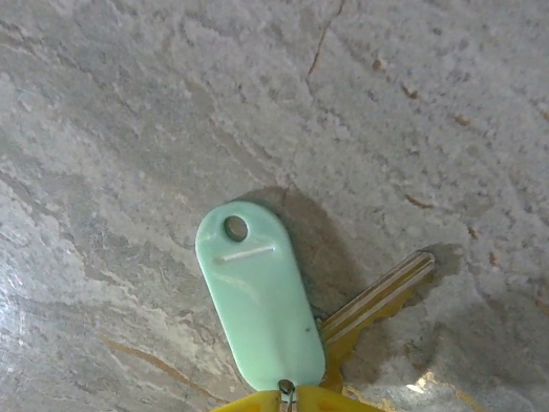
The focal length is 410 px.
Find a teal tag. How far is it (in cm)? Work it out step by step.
Location: (243, 246)
Edges: (229, 204), (287, 379)
Span in pixels = sqrt((287 - 229)^2 + (379 - 204)^2) = 184 px
Real span: about 4.3 cm
Depth = focal length * real span / span in pixels = 410 * 4.3 / 184 = 9.6 cm
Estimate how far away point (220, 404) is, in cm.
11.1
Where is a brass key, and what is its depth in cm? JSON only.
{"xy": [382, 300], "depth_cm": 8.9}
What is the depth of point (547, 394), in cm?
8.9
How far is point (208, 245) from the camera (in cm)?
9.1
